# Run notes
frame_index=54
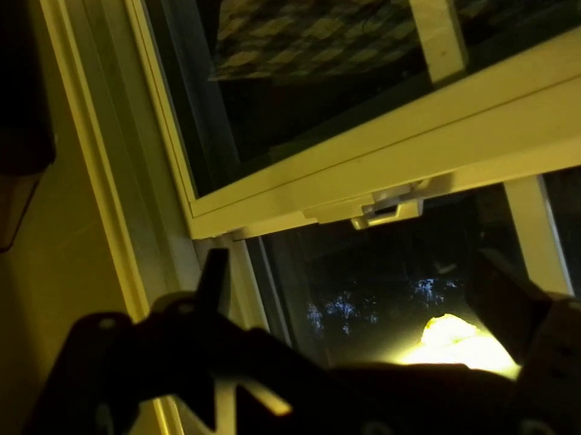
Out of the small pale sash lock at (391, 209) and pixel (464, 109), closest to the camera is pixel (464, 109).
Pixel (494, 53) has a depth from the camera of seventeen centimetres.
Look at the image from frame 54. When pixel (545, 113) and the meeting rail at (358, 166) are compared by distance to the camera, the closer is pixel (545, 113).
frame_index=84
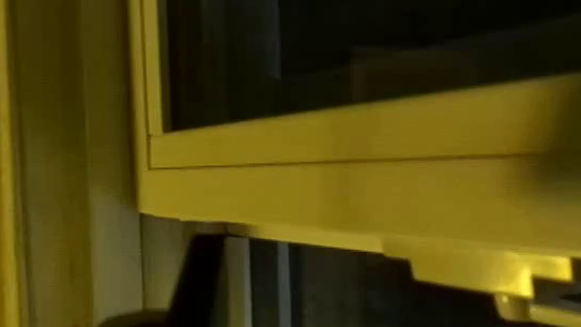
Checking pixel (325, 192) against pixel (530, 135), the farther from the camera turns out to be pixel (325, 192).
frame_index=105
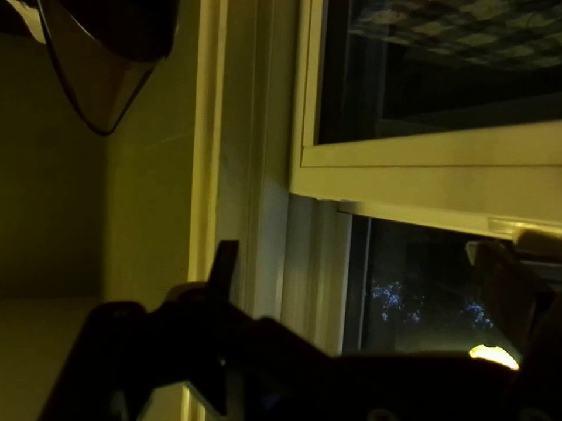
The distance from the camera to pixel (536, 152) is fifteen centimetres.
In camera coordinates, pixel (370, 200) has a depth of twenty-three centimetres.
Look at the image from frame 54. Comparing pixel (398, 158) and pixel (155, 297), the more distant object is pixel (155, 297).
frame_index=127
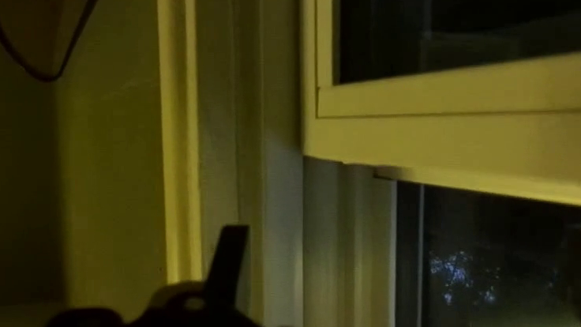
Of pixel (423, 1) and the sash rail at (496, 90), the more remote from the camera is pixel (423, 1).
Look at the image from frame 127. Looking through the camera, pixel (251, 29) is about thirty centimetres away.
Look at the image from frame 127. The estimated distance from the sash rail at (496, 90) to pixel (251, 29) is sixteen centimetres.
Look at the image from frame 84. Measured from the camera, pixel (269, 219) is twenty-four centimetres away.
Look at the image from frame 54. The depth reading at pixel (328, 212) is twenty-six centimetres.
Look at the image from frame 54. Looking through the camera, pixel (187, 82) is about thirty-nine centimetres away.
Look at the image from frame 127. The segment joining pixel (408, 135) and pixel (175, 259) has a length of seventeen centimetres.
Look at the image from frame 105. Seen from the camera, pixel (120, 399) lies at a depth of eight centimetres.
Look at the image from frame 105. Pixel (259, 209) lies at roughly thirty-two centimetres from the camera.
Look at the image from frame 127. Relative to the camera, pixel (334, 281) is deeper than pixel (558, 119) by sixteen centimetres.
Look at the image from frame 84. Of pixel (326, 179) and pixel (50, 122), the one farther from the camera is pixel (50, 122).
